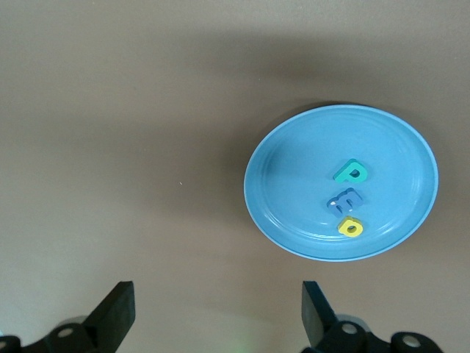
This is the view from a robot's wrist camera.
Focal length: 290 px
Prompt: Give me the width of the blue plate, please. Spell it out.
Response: Nineteen centimetres.

